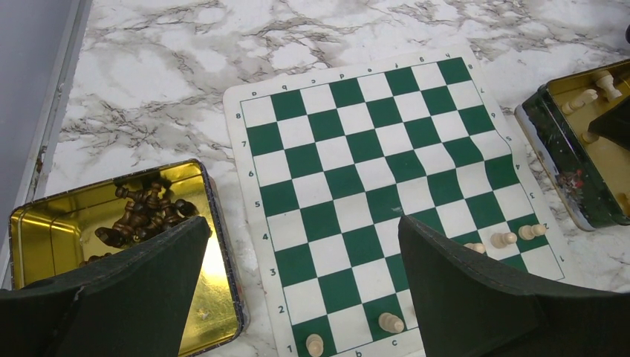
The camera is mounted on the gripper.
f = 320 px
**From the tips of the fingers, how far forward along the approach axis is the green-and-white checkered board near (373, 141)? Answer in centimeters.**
20.0

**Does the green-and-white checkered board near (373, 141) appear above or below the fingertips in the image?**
above

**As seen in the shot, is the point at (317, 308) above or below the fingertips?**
below

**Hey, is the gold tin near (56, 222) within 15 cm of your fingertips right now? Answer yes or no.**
no

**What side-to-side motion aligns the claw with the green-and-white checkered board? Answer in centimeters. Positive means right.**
+7.4

